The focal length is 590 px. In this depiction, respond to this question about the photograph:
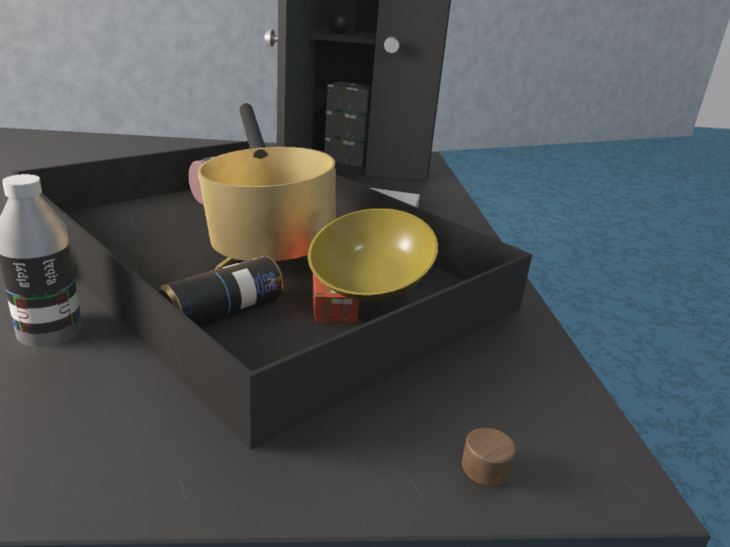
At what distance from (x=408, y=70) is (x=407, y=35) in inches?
2.42

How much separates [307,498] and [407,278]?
0.29 m

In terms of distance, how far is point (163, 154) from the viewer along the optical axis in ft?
3.18

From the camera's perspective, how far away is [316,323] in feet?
2.18

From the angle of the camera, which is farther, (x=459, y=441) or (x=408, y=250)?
(x=408, y=250)

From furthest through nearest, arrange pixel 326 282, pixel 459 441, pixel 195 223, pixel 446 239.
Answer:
pixel 195 223
pixel 446 239
pixel 326 282
pixel 459 441

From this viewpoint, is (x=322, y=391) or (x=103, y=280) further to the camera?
(x=103, y=280)

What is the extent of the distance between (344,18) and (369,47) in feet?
0.48

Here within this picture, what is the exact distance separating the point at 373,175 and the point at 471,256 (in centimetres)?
46.2

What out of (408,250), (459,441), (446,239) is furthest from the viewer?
(446,239)

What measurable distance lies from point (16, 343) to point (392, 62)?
2.575ft

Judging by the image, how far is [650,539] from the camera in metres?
0.44

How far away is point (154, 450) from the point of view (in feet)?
1.56

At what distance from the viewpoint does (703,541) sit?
0.45m

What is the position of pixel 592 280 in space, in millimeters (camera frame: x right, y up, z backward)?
(887, -27, -2285)

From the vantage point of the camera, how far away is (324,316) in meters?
0.66

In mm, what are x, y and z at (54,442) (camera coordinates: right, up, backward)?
(-252, -137, -476)

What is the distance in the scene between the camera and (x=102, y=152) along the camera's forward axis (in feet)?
3.92

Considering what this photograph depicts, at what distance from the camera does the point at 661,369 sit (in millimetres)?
1760

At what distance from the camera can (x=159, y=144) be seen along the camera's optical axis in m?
1.28

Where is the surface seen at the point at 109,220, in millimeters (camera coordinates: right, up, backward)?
(-384, 80, -882)

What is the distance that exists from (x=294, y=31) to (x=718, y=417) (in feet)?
4.77

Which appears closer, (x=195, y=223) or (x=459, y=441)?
(x=459, y=441)
